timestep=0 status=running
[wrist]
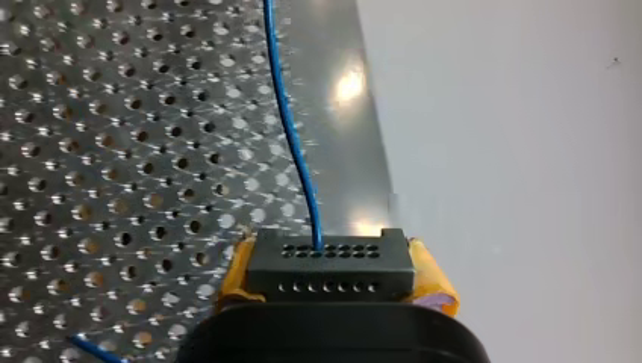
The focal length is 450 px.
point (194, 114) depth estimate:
11.1 inches
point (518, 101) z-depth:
13.5 inches
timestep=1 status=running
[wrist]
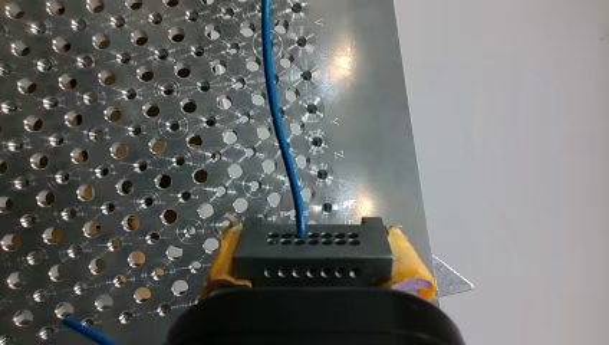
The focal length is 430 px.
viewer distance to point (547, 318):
12.0 inches
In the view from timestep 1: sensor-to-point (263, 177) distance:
9.9 inches
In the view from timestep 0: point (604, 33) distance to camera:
14.3 inches
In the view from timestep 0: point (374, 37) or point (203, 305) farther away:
point (374, 37)
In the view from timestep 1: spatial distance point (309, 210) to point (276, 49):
3.8 inches
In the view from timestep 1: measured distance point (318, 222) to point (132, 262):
4.2 inches
